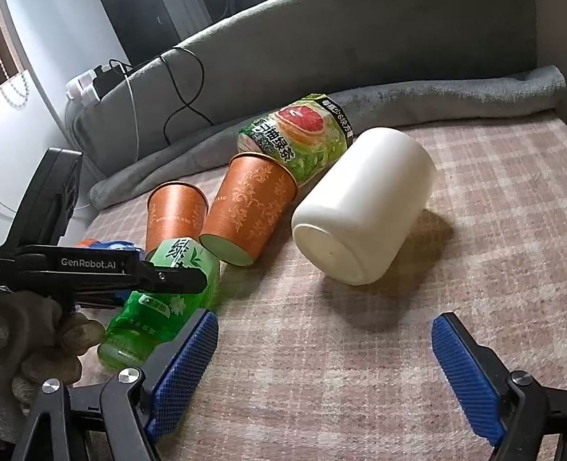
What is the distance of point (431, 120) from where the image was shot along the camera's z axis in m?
0.304

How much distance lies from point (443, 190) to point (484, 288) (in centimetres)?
10.3

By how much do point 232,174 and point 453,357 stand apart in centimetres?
21.8

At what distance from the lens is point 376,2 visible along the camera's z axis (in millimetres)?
264

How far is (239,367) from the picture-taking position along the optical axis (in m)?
0.188

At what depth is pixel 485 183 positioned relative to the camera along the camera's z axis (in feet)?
0.697

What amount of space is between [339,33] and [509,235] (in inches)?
11.52

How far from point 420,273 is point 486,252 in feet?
0.161

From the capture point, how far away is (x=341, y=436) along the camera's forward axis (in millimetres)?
131

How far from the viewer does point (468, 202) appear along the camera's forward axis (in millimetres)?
206

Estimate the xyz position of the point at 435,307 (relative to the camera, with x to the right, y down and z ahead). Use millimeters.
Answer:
(90, 46, 161)

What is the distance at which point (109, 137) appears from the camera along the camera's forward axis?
502 millimetres

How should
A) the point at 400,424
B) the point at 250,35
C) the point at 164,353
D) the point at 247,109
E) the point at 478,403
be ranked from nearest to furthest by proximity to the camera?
the point at 478,403 → the point at 164,353 → the point at 400,424 → the point at 250,35 → the point at 247,109

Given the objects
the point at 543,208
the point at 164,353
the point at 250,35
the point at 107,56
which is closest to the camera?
the point at 164,353

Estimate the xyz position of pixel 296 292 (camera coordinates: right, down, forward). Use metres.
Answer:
(0.009, 0.045, 0.217)

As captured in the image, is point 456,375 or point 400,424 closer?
point 456,375

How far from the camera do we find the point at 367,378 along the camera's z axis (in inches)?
5.88

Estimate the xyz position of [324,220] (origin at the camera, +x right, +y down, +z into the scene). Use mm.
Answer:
(22, -6, 164)

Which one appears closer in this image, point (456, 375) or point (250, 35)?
point (456, 375)

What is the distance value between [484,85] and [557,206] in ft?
0.559

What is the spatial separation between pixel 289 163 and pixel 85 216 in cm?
56.2

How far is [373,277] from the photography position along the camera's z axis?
0.572 feet

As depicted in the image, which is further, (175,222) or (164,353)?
(175,222)
